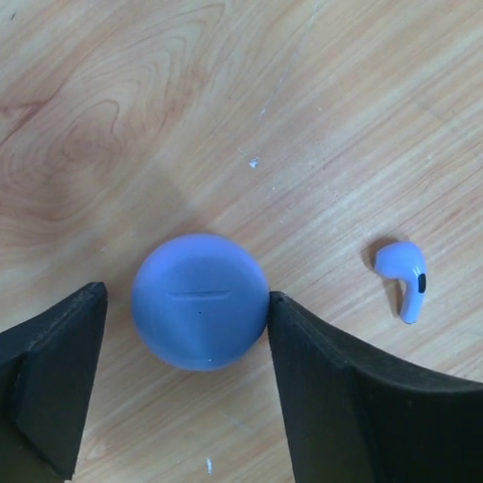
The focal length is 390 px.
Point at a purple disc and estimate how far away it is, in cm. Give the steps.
Pixel: (200, 291)
Endpoints: (132, 302), (268, 302)
Apparent size = 268 - 132 = 136 px
Physical size ≈ 4.7 cm
Depth = focal length · physical size / apparent size = 390 · 4.7 / 136 = 13.5 cm
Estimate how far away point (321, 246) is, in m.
0.151
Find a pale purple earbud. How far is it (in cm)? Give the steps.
Pixel: (398, 261)
Endpoints: (389, 245), (422, 304)
Apparent size = √((422 - 389)² + (304 - 245)²) = 68 px
Physical size ≈ 2.5 cm
Depth = focal length · physical size / apparent size = 390 · 2.5 / 68 = 14.3 cm
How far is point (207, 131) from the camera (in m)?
0.144
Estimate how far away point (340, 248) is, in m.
0.151
